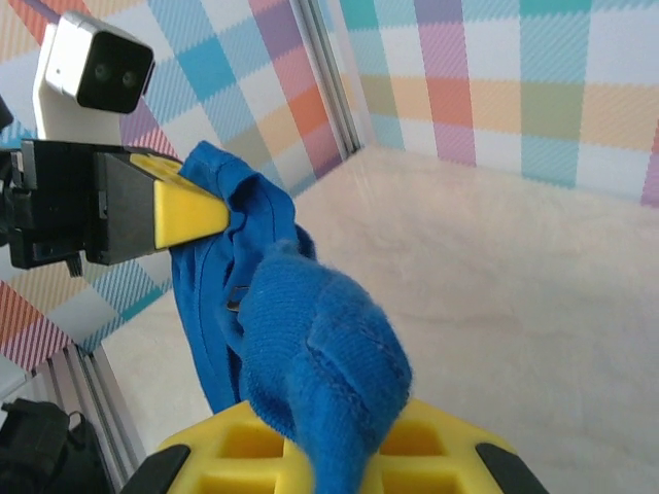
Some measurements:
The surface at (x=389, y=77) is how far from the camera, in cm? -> 77.8 cm
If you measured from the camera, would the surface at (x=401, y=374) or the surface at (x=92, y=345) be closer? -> the surface at (x=401, y=374)
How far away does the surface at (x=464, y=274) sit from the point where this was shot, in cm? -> 56.8 cm
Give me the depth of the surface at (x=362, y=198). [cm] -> 79.0 cm
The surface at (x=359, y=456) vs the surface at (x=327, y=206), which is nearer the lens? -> the surface at (x=359, y=456)
